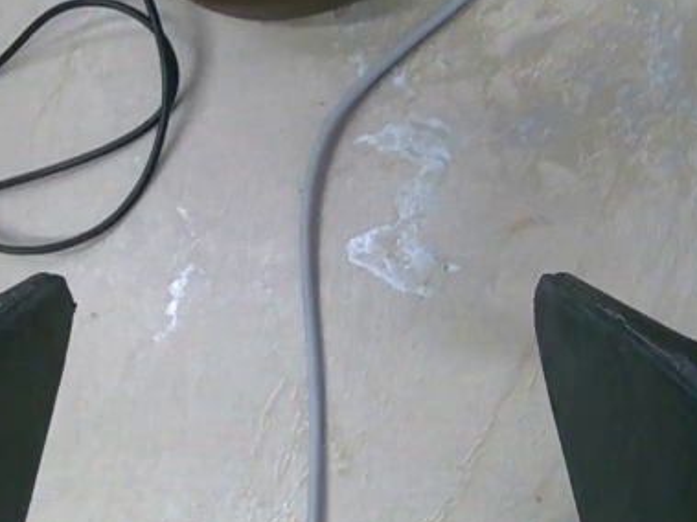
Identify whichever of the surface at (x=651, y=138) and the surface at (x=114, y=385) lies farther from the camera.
The surface at (x=114, y=385).
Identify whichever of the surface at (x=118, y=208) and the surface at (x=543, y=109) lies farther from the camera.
The surface at (x=118, y=208).
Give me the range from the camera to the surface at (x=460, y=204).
26.3 centimeters.
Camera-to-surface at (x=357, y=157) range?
27.3 centimeters.
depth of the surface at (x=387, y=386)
26.7 centimeters.
